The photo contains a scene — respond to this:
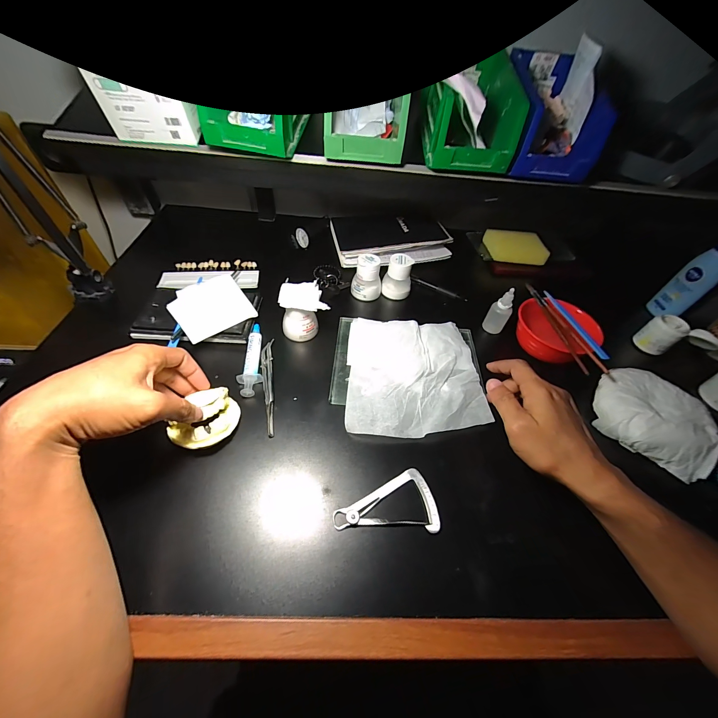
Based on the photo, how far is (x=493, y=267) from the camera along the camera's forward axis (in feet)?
1.975

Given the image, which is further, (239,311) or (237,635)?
(239,311)

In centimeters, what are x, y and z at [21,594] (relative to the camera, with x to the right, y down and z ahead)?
(-19.8, 13.8, 17.9)

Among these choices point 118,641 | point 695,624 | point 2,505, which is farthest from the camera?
point 695,624

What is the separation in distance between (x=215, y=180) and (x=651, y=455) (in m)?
0.876

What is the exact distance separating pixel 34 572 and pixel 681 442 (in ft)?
1.885

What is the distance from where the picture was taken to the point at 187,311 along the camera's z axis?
422 mm

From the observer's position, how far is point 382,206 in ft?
2.151

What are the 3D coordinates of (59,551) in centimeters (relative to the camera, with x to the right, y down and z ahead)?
(-19.3, 12.4, 19.6)

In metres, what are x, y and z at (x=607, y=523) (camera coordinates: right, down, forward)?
(0.218, 0.144, 0.267)

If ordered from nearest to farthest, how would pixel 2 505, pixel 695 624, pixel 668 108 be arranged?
pixel 2 505 < pixel 695 624 < pixel 668 108

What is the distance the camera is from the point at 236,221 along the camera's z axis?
64.1cm

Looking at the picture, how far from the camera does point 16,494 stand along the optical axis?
0.615 feet

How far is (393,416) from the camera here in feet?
1.172

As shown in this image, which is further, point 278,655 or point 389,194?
point 389,194

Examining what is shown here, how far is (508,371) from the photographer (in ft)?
1.154

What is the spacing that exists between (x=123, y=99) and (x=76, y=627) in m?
0.502

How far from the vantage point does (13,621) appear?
17.4 centimetres

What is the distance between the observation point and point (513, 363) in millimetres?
345

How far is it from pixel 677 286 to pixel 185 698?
963 millimetres

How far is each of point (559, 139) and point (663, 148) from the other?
0.734ft

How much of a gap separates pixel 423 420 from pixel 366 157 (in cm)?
34.2

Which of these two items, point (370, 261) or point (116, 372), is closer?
point (116, 372)
